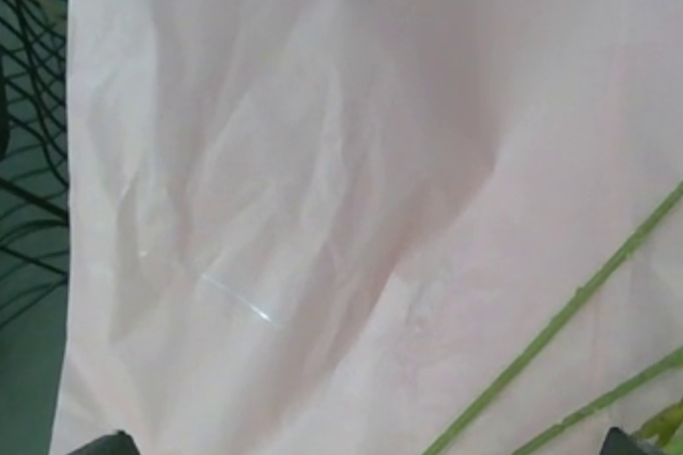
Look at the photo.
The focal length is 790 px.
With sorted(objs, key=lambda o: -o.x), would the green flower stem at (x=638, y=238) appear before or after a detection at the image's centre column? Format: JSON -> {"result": "before"}
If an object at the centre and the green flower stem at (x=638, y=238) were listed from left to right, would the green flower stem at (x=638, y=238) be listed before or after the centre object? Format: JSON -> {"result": "after"}
